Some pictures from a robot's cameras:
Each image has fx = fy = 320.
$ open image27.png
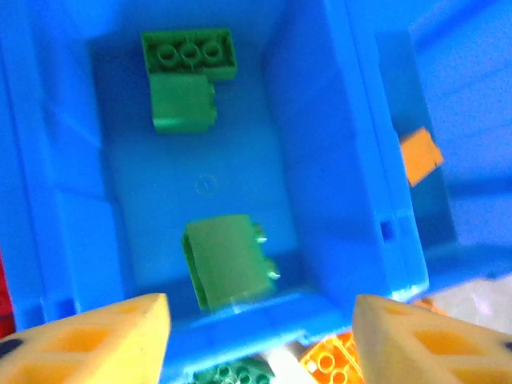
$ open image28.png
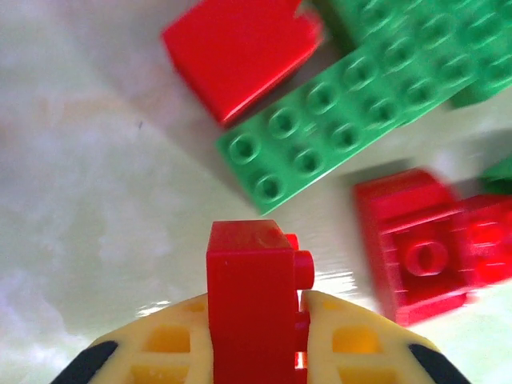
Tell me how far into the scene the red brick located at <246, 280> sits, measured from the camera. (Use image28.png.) 6.6 cm
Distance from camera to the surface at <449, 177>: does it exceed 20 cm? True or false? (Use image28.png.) false
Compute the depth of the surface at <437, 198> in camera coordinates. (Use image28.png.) 11.9 cm
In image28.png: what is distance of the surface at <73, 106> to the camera 12.0 cm
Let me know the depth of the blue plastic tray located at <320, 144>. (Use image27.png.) 18.9 cm
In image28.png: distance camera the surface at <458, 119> 13.8 cm
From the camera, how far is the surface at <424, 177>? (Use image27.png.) 28.6 cm
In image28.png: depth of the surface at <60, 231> 12.2 cm
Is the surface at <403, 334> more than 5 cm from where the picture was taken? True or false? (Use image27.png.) true
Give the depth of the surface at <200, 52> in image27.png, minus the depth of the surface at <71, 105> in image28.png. 10.8 cm
